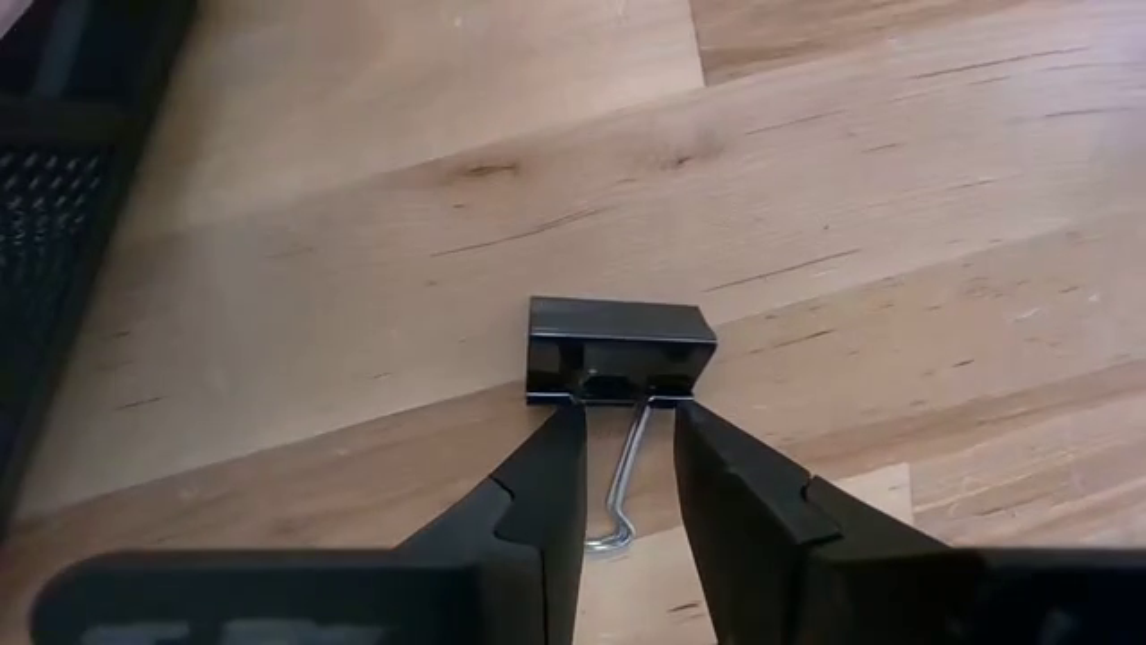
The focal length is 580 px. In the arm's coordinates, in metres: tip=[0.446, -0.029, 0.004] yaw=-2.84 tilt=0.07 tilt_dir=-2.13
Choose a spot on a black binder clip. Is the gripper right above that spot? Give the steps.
Black binder clip: pixel (618, 352)
Where the gripper would land: (637, 413)
Offset right in the image ≈ -0.005 m
Offset up in the image ≈ 0.015 m
Image right, in the arm's axes = (cos(yaw), sin(yaw)) = (cos(-2.84), sin(-2.84)) = (-0.955, -0.297)
Image up, in the arm's axes = (-sin(yaw), cos(yaw)) = (0.297, -0.955)
Move = offset right × image right + offset up × image up = -0.005 × (-0.955, -0.297) + 0.015 × (0.297, -0.955) = (0.009, -0.013) m
New position = tip + move = (0.446, -0.029) + (0.009, -0.013) = (0.455, -0.042) m
Distance to move = √(0.009² + (-0.013)²) = 0.016 m
Lined up (within 0.02 m)? 0.016 < 0.02, so yes
